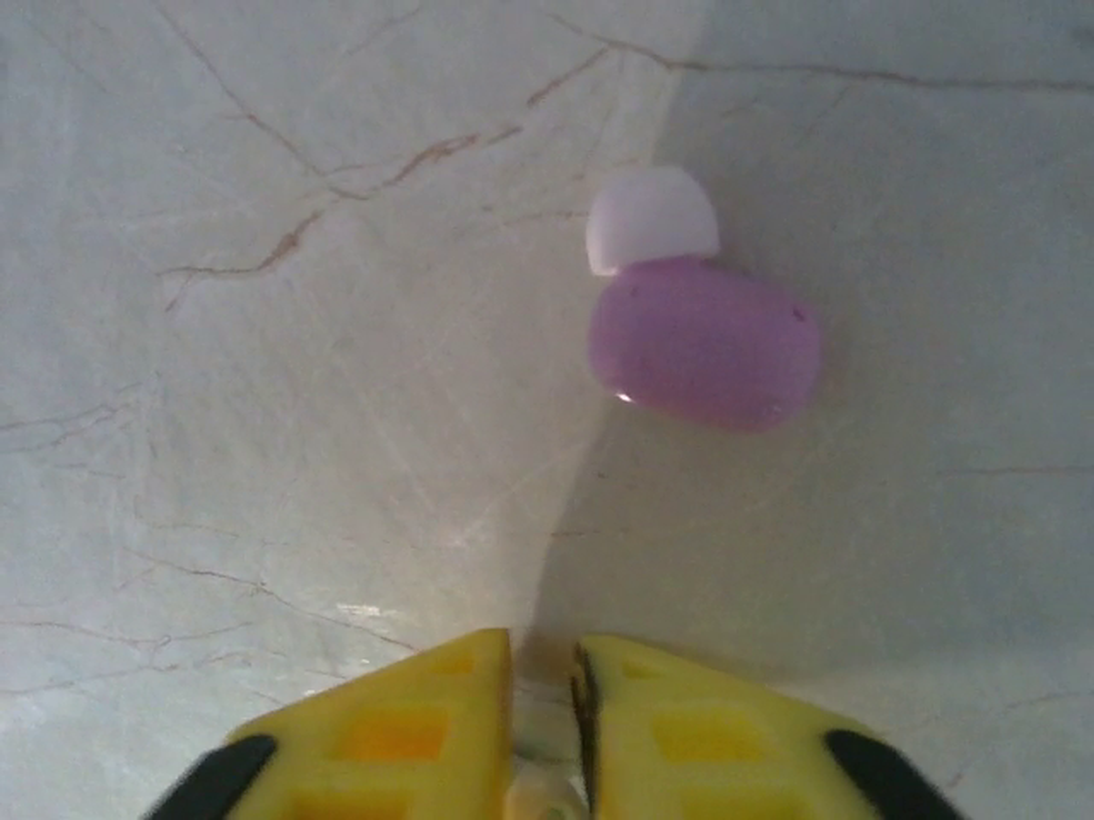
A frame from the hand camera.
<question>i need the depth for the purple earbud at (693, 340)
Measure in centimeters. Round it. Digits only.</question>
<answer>6</answer>
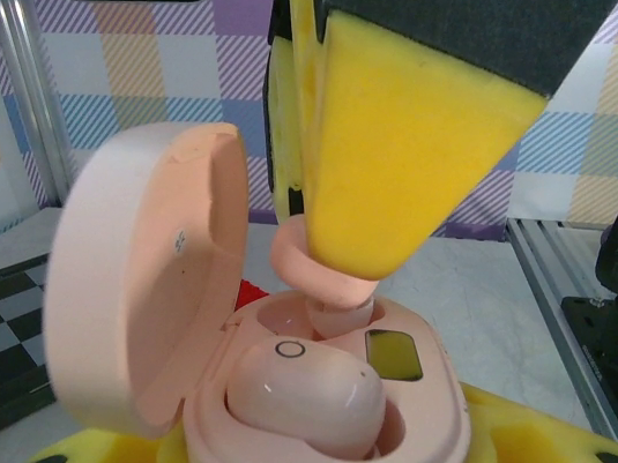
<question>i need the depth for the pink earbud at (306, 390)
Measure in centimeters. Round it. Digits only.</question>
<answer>6</answer>
